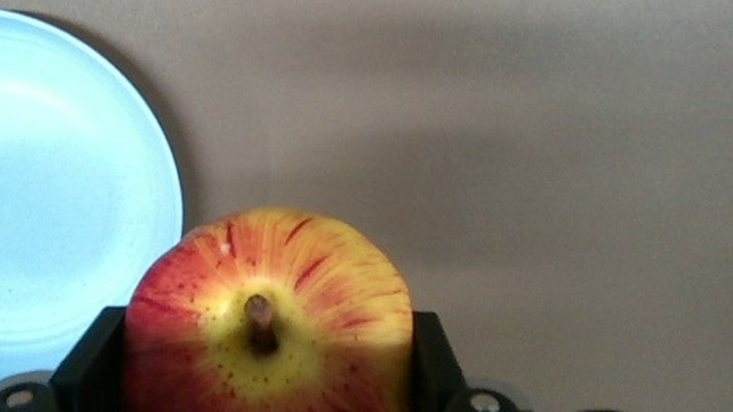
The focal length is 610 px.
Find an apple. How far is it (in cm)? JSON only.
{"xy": [269, 324], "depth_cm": 12.6}
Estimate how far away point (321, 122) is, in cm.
33.0
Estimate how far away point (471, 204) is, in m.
0.346
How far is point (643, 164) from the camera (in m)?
0.349
